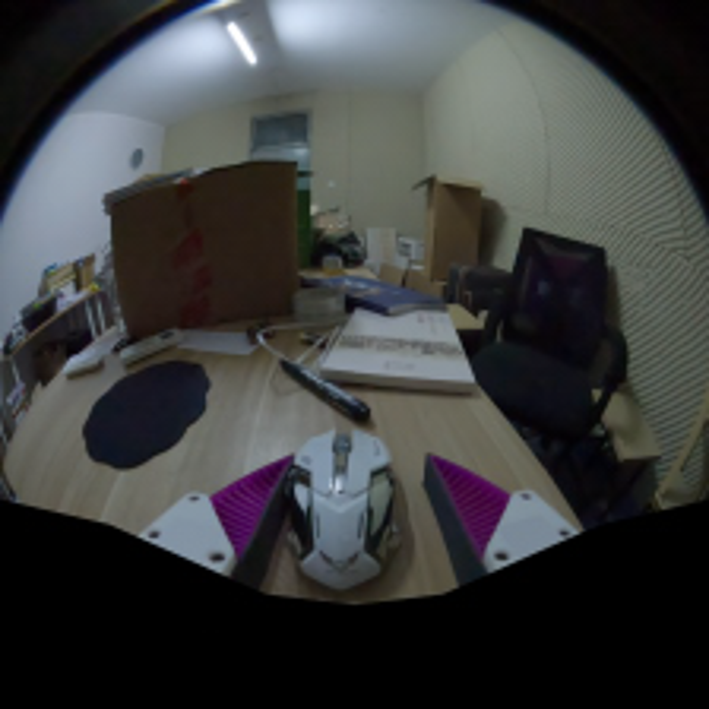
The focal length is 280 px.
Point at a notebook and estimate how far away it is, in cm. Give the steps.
Pixel: (422, 349)
Edges: (334, 347), (464, 352)
Size in pixels = √((464 − 334)² + (352 − 347)²) = 130 px
True size ≈ 17.4 cm
Distance from the camera = focal length × true size ÷ size in pixels = 280 × 17.4 ÷ 130 = 37.5 cm
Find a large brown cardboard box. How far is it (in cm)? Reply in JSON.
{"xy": [213, 248], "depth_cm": 44.4}
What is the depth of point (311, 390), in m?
0.301
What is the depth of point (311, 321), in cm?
47.3
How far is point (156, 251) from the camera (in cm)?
40.9
